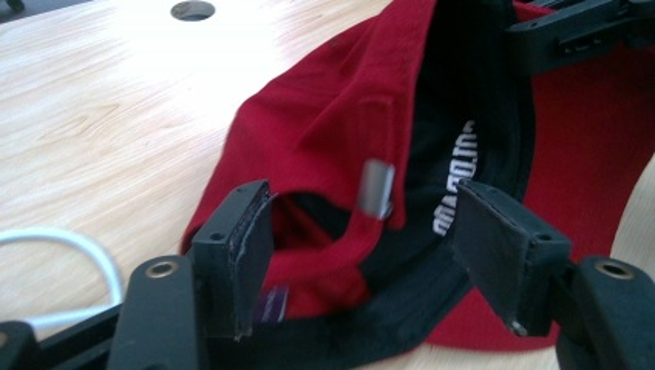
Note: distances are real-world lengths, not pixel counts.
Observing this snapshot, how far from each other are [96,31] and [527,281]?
43.2 centimetres

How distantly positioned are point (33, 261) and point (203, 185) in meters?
0.105

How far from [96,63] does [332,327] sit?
32.0 centimetres

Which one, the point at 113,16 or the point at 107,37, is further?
the point at 113,16

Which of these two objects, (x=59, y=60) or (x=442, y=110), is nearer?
(x=442, y=110)

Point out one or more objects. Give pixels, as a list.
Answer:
- cap (332, 130)
- small silver buckle (379, 185)

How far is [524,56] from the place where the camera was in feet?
0.469

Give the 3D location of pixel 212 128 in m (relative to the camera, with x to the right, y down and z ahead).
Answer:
(-0.094, -0.046, 0.274)

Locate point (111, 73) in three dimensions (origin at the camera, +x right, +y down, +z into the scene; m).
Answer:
(-0.199, -0.103, 0.306)

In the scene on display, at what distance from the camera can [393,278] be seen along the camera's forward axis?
0.634 ft

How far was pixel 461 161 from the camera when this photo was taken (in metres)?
0.189

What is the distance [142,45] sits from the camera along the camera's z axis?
0.336m

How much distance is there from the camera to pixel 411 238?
197mm

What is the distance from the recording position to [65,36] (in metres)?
0.335

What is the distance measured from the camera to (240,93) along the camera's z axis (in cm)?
30.2

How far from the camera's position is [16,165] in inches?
9.34

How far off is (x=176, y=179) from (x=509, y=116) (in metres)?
0.214

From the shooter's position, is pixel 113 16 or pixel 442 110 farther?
pixel 113 16
